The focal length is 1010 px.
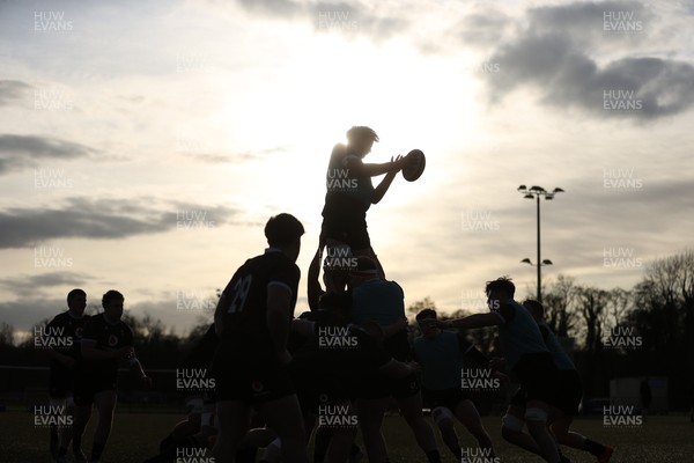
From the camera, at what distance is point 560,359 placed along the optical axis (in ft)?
42.5

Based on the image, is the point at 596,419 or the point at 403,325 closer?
the point at 403,325

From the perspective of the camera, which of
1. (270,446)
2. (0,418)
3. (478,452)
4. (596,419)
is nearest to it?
(270,446)

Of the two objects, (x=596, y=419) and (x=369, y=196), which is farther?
(x=596, y=419)

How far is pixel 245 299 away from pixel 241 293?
3.1 inches

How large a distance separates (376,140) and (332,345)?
119 inches

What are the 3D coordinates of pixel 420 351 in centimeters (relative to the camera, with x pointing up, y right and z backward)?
(-163, 100, -1375)

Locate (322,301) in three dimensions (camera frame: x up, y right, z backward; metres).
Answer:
(-0.69, -0.24, -9.90)

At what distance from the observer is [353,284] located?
11.1 metres

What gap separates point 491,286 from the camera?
11.9m

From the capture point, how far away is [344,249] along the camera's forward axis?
1174 cm

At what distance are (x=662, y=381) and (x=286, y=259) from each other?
6610 centimetres

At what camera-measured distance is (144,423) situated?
35719mm

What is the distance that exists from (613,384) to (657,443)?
5610 centimetres

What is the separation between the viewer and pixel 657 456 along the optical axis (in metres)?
17.0

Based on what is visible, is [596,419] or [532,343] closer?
[532,343]

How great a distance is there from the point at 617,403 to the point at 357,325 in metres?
58.1

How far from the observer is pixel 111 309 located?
13.6 metres

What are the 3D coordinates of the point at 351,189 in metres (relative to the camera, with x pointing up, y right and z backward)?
(0.49, 0.05, -11.61)

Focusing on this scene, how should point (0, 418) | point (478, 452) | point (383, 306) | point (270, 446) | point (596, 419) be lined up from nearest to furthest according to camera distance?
point (270, 446), point (383, 306), point (478, 452), point (0, 418), point (596, 419)

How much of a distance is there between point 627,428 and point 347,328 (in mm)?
25610

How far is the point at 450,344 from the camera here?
13641 millimetres

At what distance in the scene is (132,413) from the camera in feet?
174
